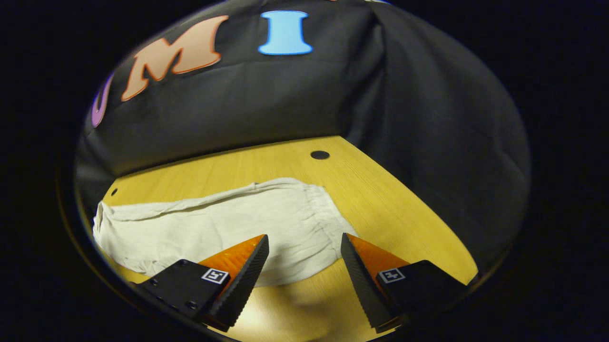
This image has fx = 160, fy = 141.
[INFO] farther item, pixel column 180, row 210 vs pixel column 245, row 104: pixel column 245, row 104
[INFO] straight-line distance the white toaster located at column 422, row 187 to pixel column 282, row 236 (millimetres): no white toaster visible
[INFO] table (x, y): column 390, row 209
